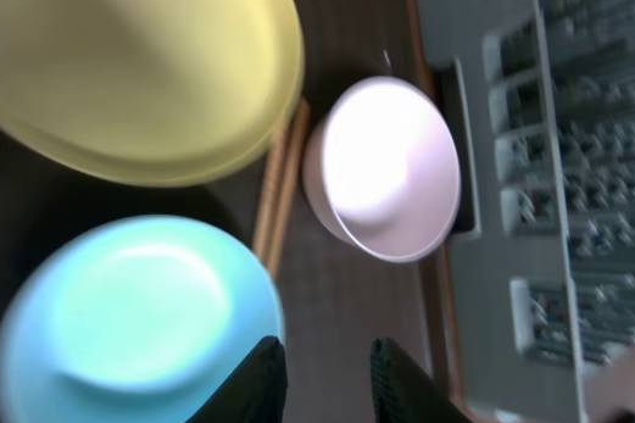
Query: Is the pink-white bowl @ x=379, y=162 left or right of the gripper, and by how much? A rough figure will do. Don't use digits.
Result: four centimetres to the right
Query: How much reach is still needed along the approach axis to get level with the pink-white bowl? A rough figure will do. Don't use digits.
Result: twenty-two centimetres
